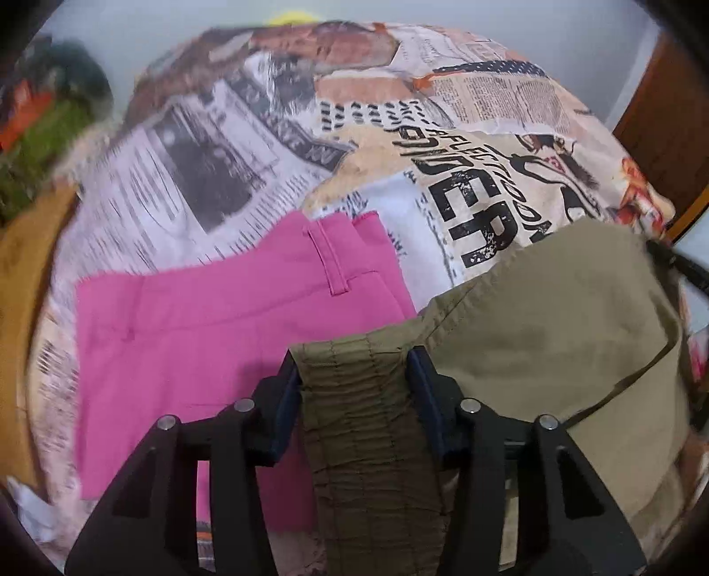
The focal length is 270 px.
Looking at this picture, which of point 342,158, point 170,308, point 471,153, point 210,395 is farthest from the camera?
point 342,158

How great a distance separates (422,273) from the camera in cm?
15.1

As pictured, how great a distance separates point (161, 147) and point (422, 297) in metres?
0.27

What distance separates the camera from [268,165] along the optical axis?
0.752ft

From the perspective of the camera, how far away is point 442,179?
15.9 centimetres

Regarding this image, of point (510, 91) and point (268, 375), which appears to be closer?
point (268, 375)

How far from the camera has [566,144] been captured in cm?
23.7

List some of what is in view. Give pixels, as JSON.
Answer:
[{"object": "olive-khaki cotton pants", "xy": [554, 309]}]

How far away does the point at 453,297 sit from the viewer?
0.360ft

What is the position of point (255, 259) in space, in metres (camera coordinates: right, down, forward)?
(-0.065, -0.017, 0.167)

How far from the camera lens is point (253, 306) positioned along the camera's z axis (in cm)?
15.0

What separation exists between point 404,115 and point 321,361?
26.4 centimetres

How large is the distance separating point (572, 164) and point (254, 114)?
1.231ft

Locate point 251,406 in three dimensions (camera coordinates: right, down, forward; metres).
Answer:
(-0.033, 0.037, 0.074)

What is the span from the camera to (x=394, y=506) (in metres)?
0.08

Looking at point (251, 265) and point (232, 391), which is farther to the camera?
point (251, 265)

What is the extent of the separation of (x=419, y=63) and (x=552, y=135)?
7.71 inches

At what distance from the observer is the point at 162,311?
5.79 inches
